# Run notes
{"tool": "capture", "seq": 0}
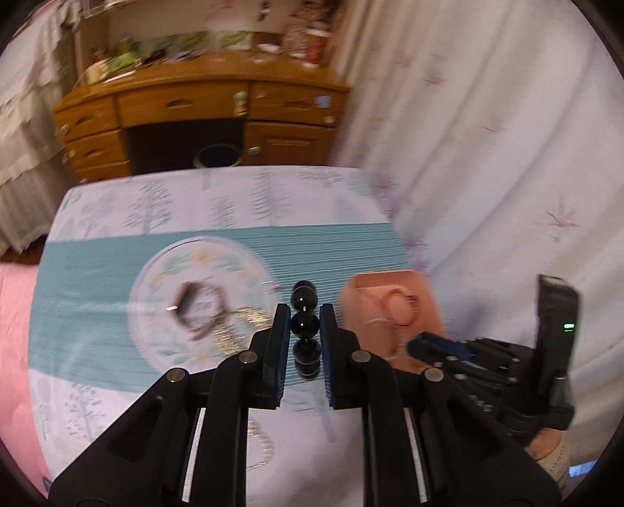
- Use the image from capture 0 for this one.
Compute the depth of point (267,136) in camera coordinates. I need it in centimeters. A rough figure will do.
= 84
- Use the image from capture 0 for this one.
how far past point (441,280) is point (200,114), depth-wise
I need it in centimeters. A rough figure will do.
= 25
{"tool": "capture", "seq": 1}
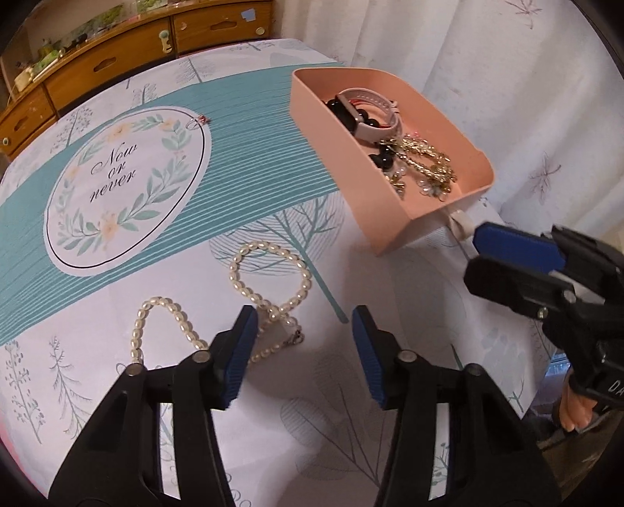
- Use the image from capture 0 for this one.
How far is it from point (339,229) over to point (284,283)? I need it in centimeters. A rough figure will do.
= 14
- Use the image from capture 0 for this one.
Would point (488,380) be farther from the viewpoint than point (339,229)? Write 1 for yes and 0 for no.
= 0
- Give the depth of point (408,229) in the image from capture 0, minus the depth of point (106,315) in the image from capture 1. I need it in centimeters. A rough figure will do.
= 46
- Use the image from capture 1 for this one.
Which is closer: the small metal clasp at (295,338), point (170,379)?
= point (170,379)
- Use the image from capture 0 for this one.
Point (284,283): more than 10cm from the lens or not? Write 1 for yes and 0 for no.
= 1
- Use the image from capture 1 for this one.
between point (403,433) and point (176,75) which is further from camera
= point (176,75)
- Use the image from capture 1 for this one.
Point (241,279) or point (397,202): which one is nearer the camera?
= point (397,202)
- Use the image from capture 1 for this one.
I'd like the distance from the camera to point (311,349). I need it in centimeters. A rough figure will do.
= 13
